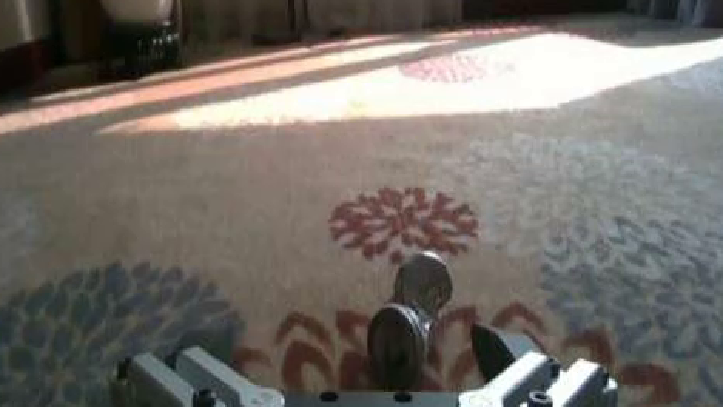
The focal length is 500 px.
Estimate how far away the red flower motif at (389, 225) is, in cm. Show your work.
Physical size ≈ 20.3 cm
Endpoints: (330, 228), (476, 221)
Size in pixels = √((476 - 330)² + (228 - 221)²) = 146 px
Depth = focal length × physical size / size in pixels = 500 × 20.3 / 146 = 69.5 cm
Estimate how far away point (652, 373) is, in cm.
43.3
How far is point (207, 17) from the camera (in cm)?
230.0
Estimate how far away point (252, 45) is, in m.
2.069
